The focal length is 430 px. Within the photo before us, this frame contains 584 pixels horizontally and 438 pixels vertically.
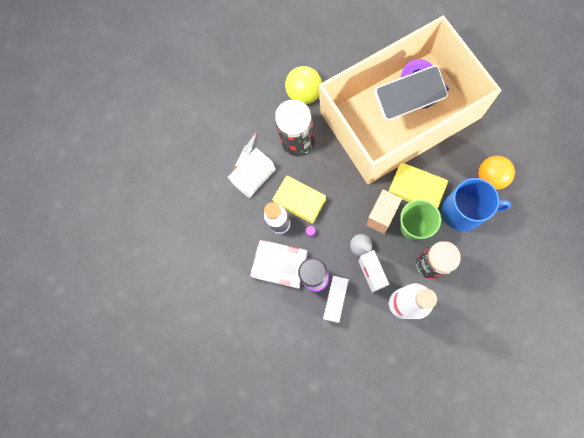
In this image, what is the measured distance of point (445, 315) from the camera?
856 mm

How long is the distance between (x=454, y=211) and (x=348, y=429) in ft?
1.536

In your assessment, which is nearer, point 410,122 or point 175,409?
point 175,409

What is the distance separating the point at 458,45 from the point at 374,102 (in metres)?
0.206

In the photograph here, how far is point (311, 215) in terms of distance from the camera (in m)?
0.892

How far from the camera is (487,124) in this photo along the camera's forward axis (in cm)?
93.6

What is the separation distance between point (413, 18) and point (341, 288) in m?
0.661

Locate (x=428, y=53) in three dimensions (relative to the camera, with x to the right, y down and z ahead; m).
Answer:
(0.318, -0.383, 0.983)

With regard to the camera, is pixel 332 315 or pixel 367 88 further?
pixel 367 88

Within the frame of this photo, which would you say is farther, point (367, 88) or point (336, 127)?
point (367, 88)

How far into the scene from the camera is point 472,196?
900mm

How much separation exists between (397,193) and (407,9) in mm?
469

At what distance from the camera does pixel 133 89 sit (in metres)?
1.039

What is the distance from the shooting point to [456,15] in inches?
39.50

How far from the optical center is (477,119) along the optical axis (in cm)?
93.5

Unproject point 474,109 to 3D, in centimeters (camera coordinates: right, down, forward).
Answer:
(36.6, -21.9, 84.6)

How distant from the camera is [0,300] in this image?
956mm

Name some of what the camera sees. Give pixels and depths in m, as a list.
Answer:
- mug [472, 204]: 0.896 m
- sponge [417, 185]: 0.892 m
- phone [411, 93]: 0.860 m
- box [383, 211]: 0.839 m
